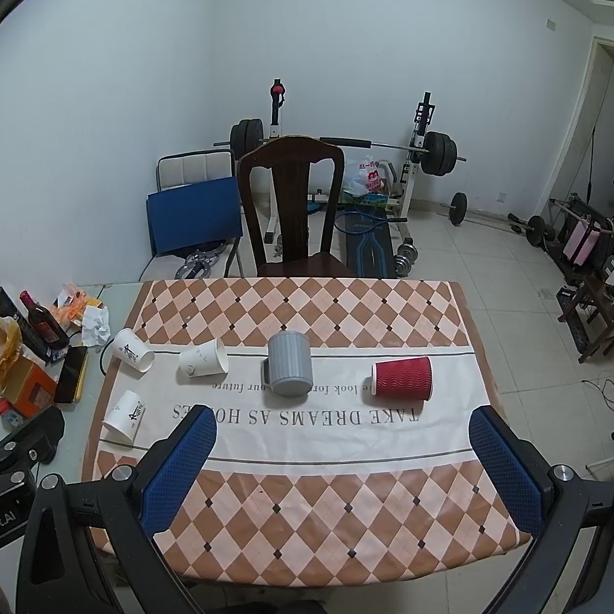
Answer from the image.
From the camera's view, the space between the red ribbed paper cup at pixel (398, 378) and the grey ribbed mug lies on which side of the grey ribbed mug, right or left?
Right.

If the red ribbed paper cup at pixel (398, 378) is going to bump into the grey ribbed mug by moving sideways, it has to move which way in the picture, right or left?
Left.

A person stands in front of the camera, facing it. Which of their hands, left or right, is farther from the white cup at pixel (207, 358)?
Left.

